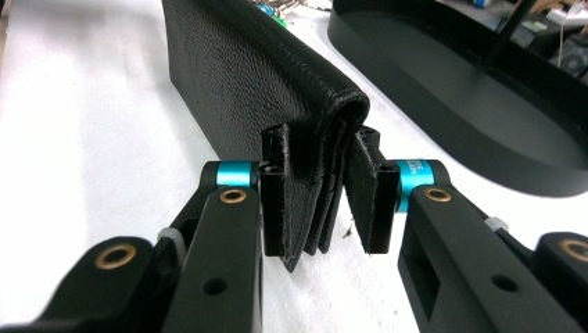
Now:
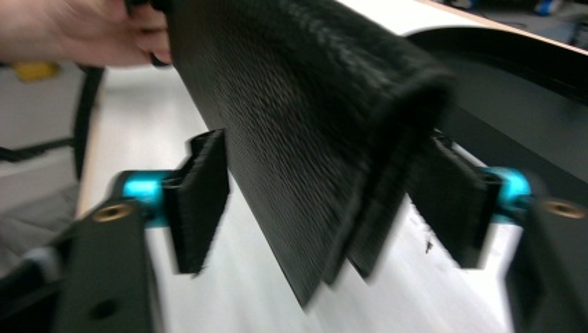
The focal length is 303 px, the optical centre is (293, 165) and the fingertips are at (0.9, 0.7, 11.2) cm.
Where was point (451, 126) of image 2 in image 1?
[380, 74]
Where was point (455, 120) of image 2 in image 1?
[384, 68]
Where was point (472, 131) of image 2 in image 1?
[397, 79]
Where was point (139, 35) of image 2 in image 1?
out of view
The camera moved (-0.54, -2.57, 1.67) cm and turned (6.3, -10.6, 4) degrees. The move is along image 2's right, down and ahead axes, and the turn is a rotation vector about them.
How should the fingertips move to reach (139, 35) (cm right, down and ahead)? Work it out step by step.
Same point in image 1: out of view, so can't triangulate
Depth: about 25.0 cm
Right of the camera: about -12.9 cm
Down from the camera: about -10.9 cm
Offset = (right, down, depth) - fingertips = (-12.9, -10.9, 25.0) - (0.9, 0.7, 11.2) = (-13.8, -11.6, 13.8) cm
Would the fingertips close on that exact spot? no
